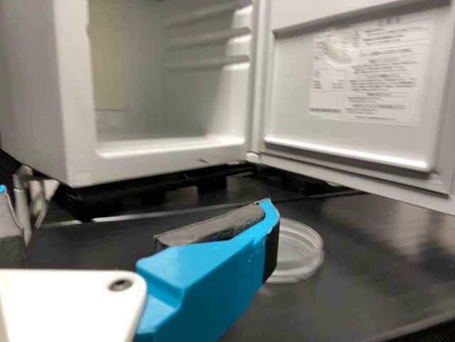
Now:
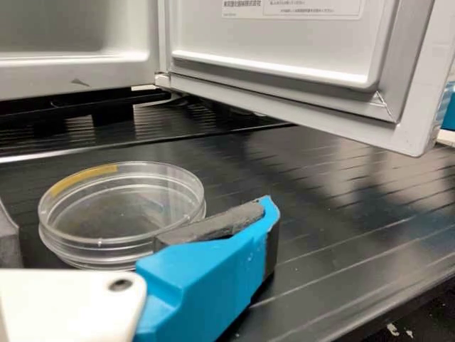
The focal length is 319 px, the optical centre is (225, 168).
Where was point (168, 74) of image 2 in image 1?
[259, 153]
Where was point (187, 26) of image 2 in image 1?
[278, 121]
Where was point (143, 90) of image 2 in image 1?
[237, 165]
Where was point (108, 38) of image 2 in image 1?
[211, 127]
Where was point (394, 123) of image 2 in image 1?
[448, 195]
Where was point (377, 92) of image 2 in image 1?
[433, 174]
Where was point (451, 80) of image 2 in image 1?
out of view
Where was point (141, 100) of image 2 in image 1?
[237, 172]
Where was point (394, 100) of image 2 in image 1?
[446, 179]
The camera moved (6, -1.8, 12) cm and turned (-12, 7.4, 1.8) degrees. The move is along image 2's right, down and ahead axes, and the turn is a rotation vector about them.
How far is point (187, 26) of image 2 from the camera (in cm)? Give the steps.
Same point in image 1: (278, 121)
Lens distortion: small
Corrected for the turn = (278, 121) rotated by (12, -7.4, -1.8) degrees = (235, 49)
Parallax in x = 235 − 187 = 48 px
Pixels from centre = 235 − 225 = 10 px
Depth = (focal length × move right − pixels from centre × move ahead) / parallax = (319 × 6 − 10 × 12) / 48 = (1914 − 120) / 48 = 1794 / 48 = 37.4 cm
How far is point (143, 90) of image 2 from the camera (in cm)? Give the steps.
Same point in image 1: (237, 165)
Lens distortion: small
Corrected for the turn = (237, 165) rotated by (12, -7.4, -1.8) degrees = (194, 97)
Parallax in x = 194 − 143 = 51 px
Pixels from centre = 194 − 225 = -31 px
Depth = (focal length × move right − pixels from centre × move ahead) / parallax = (319 × 6 − (-31) × 12) / 51 = (1914 − (-372)) / 51 = 2286 / 51 = 44.8 cm
